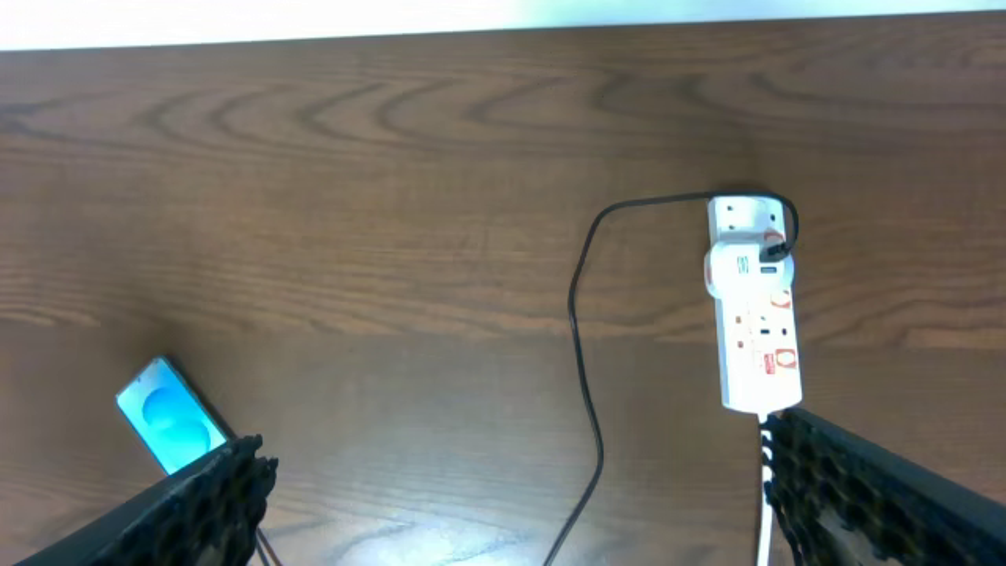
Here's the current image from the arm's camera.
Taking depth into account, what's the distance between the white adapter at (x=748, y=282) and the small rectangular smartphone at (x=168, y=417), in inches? 22.7 inches
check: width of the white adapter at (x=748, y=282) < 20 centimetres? Yes
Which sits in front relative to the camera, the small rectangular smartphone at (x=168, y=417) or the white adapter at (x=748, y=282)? The white adapter
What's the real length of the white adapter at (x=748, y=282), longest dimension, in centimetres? 19.8 centimetres
